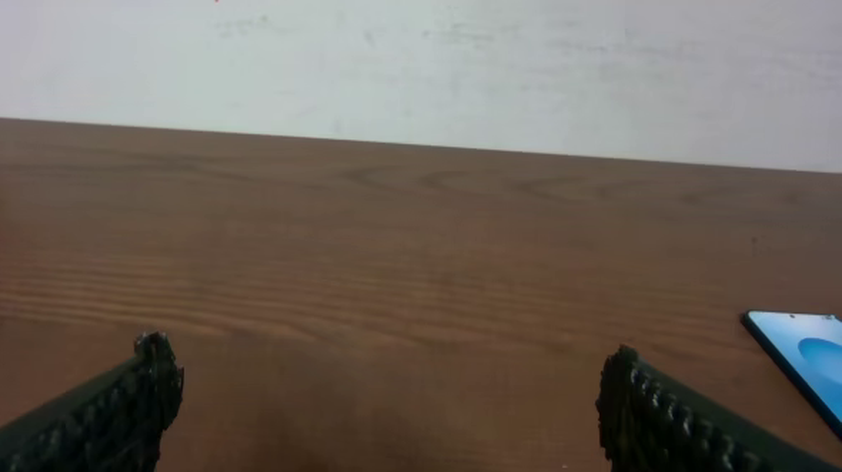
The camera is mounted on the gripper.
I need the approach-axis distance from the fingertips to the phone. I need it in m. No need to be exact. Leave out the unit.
0.20
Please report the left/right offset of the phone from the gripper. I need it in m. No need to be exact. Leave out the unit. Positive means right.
0.31
